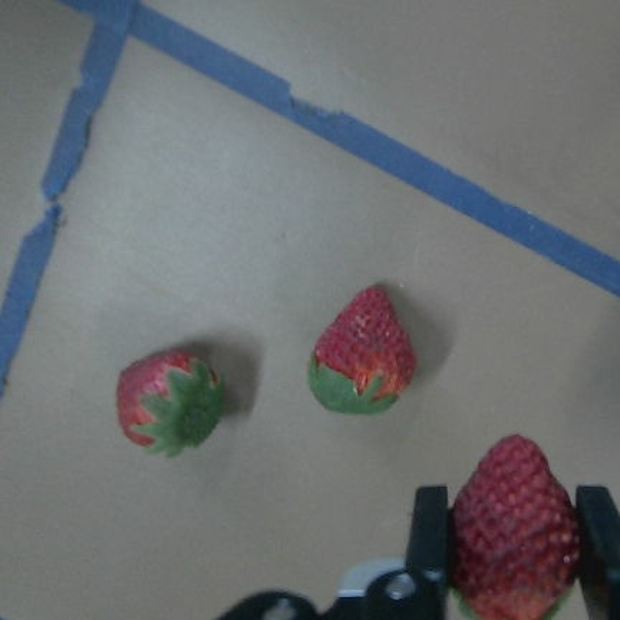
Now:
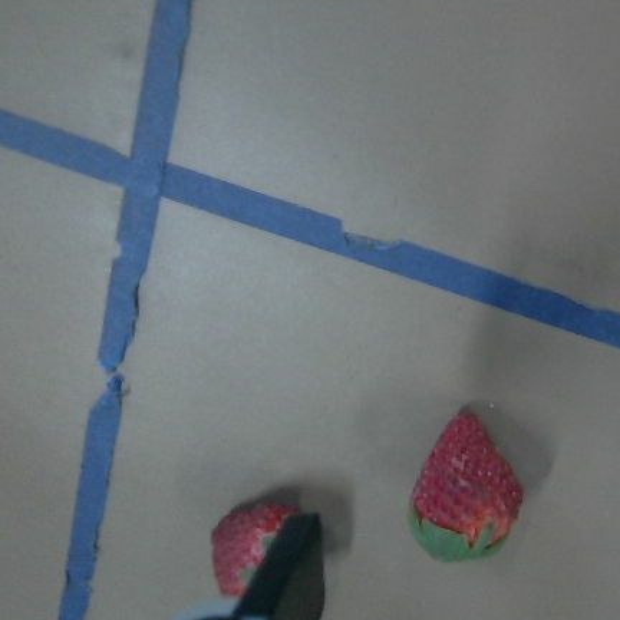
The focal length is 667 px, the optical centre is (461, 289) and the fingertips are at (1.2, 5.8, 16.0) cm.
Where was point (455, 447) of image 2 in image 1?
[361, 309]
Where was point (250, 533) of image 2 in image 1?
[156, 365]
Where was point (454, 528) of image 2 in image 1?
[346, 373]
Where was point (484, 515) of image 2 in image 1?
[376, 367]
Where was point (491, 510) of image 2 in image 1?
[383, 364]
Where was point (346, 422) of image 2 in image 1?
[266, 284]
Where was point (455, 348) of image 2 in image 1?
[376, 223]
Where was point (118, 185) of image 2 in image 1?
[91, 17]
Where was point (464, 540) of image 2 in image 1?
[354, 386]
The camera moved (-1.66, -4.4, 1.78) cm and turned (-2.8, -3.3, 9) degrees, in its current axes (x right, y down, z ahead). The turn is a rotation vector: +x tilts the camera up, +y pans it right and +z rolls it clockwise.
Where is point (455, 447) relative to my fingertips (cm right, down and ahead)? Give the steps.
In image 1: (361, 309)
Lens distortion: small
Corrected for the turn = (361, 309) rotated by (2.8, 3.3, -9) degrees = (402, 289)
Shift in y = 289 - 447 = -158 px
Pixels from centre = 289 - 289 = 0 px
Depth = (focal length * move down - pixels from centre * move ahead) / shift = (667 * (-4.4) - 0 * 1.78) / (-158) = (-2934.8 - 0) / (-158) = -2934.8 / (-158) = 18.6 cm
Right of the camera = (x - centre x) * depth / focal length = (455 - 461) * 18.6 / 667 = -0.2 cm
Down from the camera = (y - centre y) * depth / focal length = (447 - 289) * 18.6 / 667 = 4.4 cm
From the fingertips = (right, down, depth) - fingertips = (-0.2, 4.4, 18.6) - (1.2, 5.8, 16.0) = (-1.4, -1.4, 2.6) cm
Between the fingers? no
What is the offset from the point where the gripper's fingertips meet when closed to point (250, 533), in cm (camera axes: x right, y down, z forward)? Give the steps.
In image 1: (156, 365)
Lens distortion: small
Corrected for the turn = (156, 365) rotated by (2.8, 3.3, -9) degrees = (215, 373)
Shift in y = 373 - 533 = -160 px
Pixels from centre = 373 - 289 = 84 px
Depth = (focal length * move down - pixels from centre * move ahead) / shift = (667 * (-4.4) - 84 * 1.78) / (-160) = (-2934.8 - 149.52) / (-160) = -3084.32 / (-160) = 19.3 cm
Right of the camera = (x - centre x) * depth / focal length = (250 - 461) * 19.3 / 667 = -6.1 cm
Down from the camera = (y - centre y) * depth / focal length = (533 - 289) * 19.3 / 667 = 7.1 cm
From the fingertips = (right, down, depth) - fingertips = (-6.1, 7.1, 19.3) - (1.2, 5.8, 16.0) = (-7.3, 1.3, 3.3) cm
Between the fingers? no
